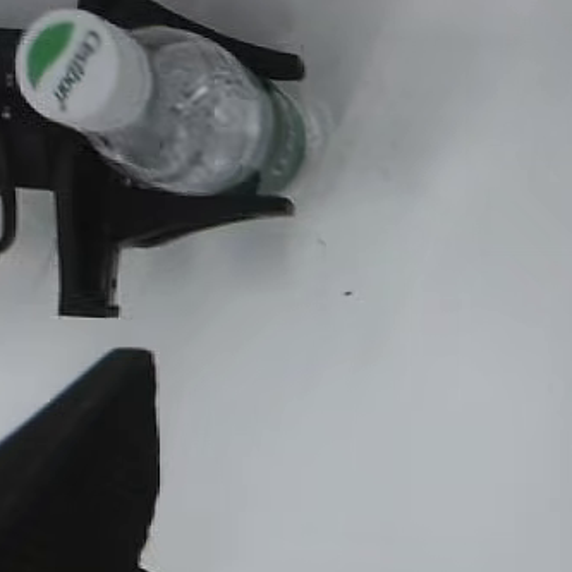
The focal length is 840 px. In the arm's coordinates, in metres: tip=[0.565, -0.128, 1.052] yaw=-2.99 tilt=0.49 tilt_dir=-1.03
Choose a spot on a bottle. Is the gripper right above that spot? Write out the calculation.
Bottle: pixel (200, 117)
Spot straight below the gripper: (478, 301)
Gap right in the picture ≈ -0.091 m
Gap up in the picture ≈ 0.071 m
Picture right, in the arm's axes = (cos(yaw), sin(yaw)) = (cos(-2.99), sin(-2.99)) = (-0.989, -0.151)
Picture up, in the arm's axes = (-sin(yaw), cos(yaw)) = (0.151, -0.989)
Move = gap right · picture right + gap up · picture up = -0.091 · (-0.989, -0.151) + 0.071 · (0.151, -0.989) = (0.101, -0.056) m
Goal = tip + move = (0.565, -0.128) + (0.101, -0.056) = (0.666, -0.184) m
Distance to move = √(0.101² + (-0.056)²) = 0.115 m
Lined up (within 0.02 m)? 0.115 ≥ 0.02, so no
